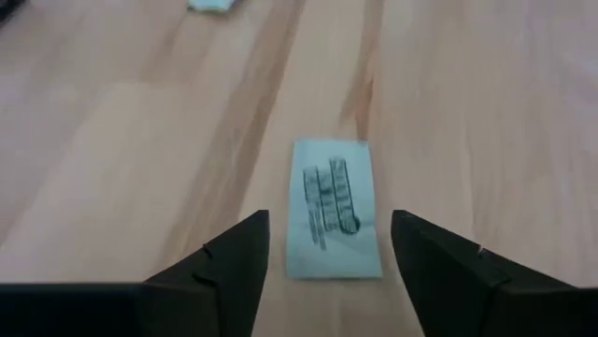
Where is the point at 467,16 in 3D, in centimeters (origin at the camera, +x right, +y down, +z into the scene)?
(9.9, -9.1, 17.7)

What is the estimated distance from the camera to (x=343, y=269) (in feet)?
0.375

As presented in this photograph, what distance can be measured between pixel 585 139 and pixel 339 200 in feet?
0.383

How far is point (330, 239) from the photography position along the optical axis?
12.0 cm

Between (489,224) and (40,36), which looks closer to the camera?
(489,224)

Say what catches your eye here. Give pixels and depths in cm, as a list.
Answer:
- Stevia sachet (332, 208): 12.4 cm

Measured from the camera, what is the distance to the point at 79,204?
0.131m

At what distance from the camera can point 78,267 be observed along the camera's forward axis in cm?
11.8

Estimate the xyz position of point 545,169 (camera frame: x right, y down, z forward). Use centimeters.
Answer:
(10.6, 0.0, 13.0)

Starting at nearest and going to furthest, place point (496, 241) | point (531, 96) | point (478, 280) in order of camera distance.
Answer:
point (478, 280) → point (496, 241) → point (531, 96)

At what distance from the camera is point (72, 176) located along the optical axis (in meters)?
0.137

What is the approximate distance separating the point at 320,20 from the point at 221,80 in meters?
0.070

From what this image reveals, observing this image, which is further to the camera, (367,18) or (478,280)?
(367,18)

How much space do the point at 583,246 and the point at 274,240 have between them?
0.119 m

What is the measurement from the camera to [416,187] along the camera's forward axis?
0.423 feet

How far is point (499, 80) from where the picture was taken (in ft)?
0.504

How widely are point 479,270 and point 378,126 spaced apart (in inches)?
3.55

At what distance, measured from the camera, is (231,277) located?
6.6 cm
